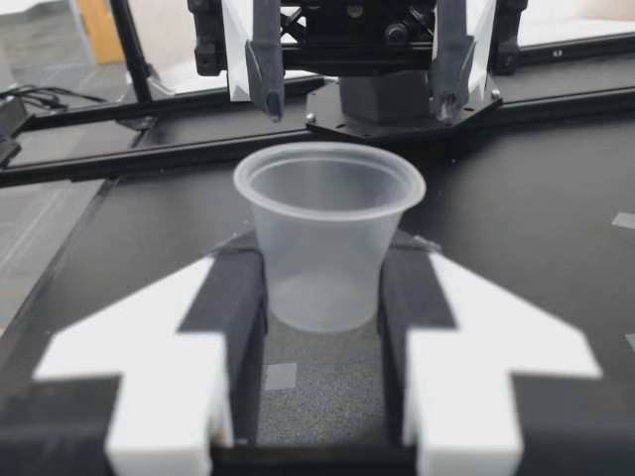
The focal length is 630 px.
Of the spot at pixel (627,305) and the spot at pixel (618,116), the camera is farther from the spot at pixel (618,116).
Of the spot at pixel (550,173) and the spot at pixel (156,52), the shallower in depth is the spot at pixel (550,173).
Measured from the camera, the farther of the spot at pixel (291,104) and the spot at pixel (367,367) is the spot at pixel (291,104).
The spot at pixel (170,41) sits 847 mm from the camera.
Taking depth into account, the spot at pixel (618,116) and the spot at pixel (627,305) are 310 mm apart.
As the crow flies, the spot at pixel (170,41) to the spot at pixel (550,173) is 541 mm.
